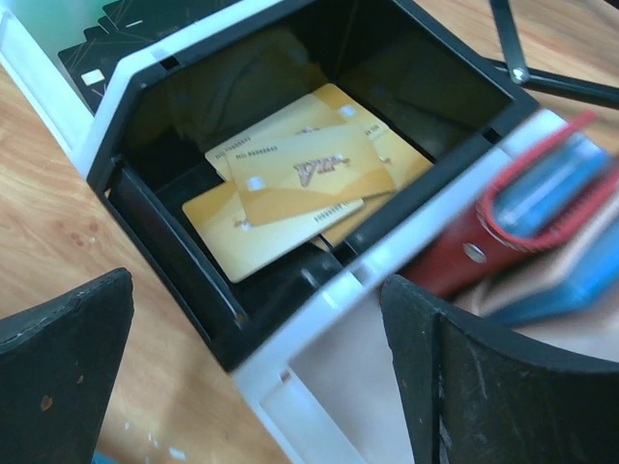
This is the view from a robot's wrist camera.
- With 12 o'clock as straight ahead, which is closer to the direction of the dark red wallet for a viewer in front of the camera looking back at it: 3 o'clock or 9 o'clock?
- 9 o'clock
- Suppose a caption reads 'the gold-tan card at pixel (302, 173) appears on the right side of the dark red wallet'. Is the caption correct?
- No
